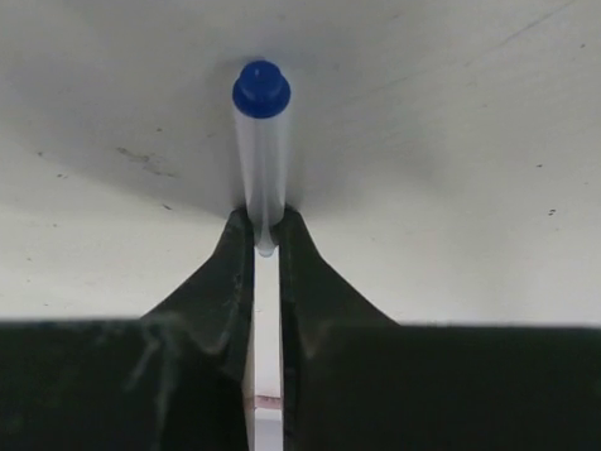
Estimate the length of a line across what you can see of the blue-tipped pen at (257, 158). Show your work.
Actual size ≈ 1.0 cm
Edge pixels: (240, 158), (288, 158)
Apparent size = 288 − 240 = 48 px
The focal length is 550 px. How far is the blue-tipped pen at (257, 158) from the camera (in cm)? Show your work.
Distance from the camera = focal length × actual size / apparent size = 550 × 1.0 / 48 = 11.5 cm
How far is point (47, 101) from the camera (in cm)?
10.2
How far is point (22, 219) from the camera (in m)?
0.15
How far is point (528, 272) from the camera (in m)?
0.19
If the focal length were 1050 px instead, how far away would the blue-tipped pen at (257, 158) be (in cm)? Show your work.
Distance from the camera = focal length × actual size / apparent size = 1050 × 1.0 / 48 = 21.9 cm
